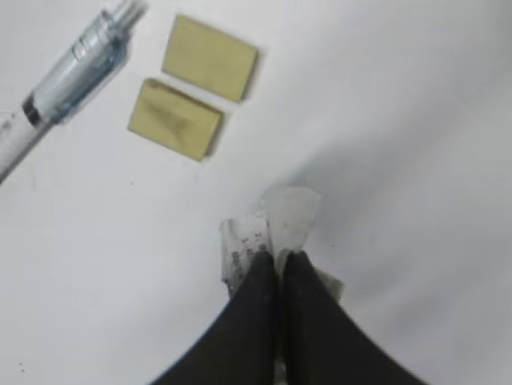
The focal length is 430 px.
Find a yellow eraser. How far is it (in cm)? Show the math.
Position in the image: (207, 58)
Endpoints: (169, 42), (249, 75)
Span in the image = √((249 - 169)² + (75 - 42)²) = 87 px
Actual span ≈ 3.1 cm
Distance from the camera = focal length × actual span / span in the image = 430 × 3.1 / 87 = 15.3 cm
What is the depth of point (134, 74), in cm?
17.3
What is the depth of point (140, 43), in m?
0.17
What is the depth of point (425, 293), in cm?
21.4
